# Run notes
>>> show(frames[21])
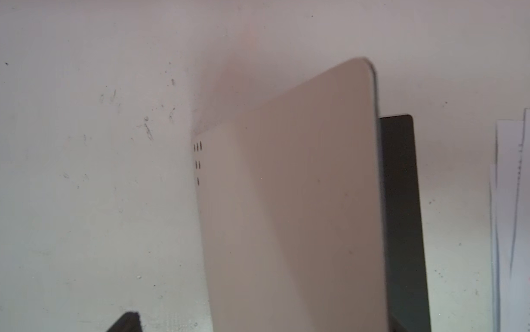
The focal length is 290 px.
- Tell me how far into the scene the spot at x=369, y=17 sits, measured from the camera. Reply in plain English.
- Seen from the camera, the spot at x=369, y=17 lies at a depth of 32.9 cm.
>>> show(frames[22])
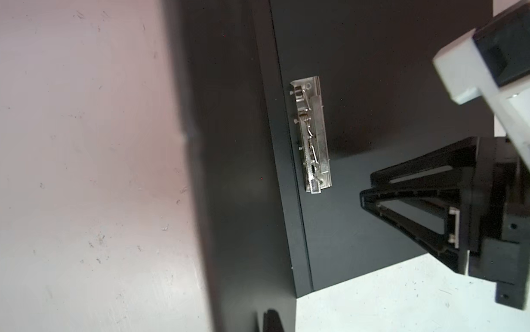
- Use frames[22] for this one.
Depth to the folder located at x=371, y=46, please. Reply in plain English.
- The folder located at x=371, y=46 appears at a camera distance of 27.7 cm.
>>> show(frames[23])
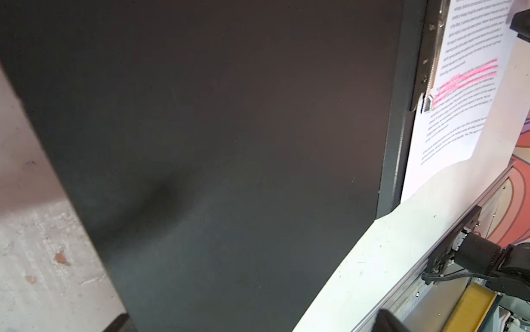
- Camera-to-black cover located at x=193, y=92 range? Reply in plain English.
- Measured from the camera, the black cover located at x=193, y=92 is 10.6 cm away.
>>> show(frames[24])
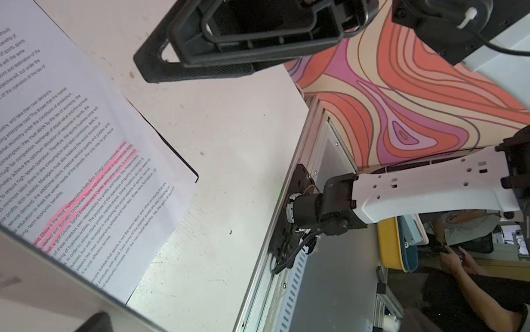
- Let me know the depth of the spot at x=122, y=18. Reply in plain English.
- The spot at x=122, y=18 lies at roughly 35.7 cm from the camera.
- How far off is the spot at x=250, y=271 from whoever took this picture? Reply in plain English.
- The spot at x=250, y=271 appears at a camera distance of 47.0 cm.
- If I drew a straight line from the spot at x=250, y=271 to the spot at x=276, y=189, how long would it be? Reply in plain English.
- A straight line from the spot at x=250, y=271 to the spot at x=276, y=189 would be 15.4 cm long.
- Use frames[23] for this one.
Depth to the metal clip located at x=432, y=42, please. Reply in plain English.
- The camera sees the metal clip located at x=432, y=42 at a depth of 24.1 cm.
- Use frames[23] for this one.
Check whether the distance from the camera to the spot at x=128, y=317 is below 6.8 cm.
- No
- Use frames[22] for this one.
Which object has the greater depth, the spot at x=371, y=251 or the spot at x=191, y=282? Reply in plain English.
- Checking the spot at x=371, y=251 against the spot at x=191, y=282, the farther from the camera turns out to be the spot at x=371, y=251.
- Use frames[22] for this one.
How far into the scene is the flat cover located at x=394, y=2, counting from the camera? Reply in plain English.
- The range from the camera to the flat cover located at x=394, y=2 is 27.6 cm.
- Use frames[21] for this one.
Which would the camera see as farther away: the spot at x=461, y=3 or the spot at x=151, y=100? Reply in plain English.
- As for the spot at x=461, y=3 and the spot at x=151, y=100, the farther away is the spot at x=461, y=3.
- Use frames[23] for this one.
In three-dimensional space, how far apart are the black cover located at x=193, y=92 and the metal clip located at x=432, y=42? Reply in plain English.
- The estimated distance from the metal clip located at x=432, y=42 to the black cover located at x=193, y=92 is 22.1 cm.
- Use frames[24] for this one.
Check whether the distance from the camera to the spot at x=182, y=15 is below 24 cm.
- Yes
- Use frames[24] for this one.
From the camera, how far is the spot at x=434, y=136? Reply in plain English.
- The camera sees the spot at x=434, y=136 at a depth of 72.7 cm.
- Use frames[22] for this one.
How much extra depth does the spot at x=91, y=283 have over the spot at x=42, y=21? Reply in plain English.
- The range offset of the spot at x=91, y=283 beyond the spot at x=42, y=21 is 3.9 cm.
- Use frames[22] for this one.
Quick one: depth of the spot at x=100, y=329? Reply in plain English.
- Seen from the camera, the spot at x=100, y=329 lies at a depth of 25.4 cm.
